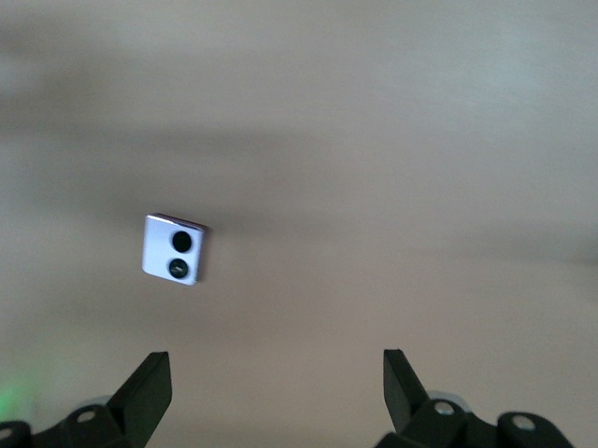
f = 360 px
### What's the range from the camera to the phone located at [176, 250]?
47.3 centimeters.

### Estimate how far from the lens the point at [406, 352] is.
49.2 centimeters.

### Identify whichever of the point at [437, 143] and the point at [89, 394] lies farther from the camera.
The point at [89, 394].

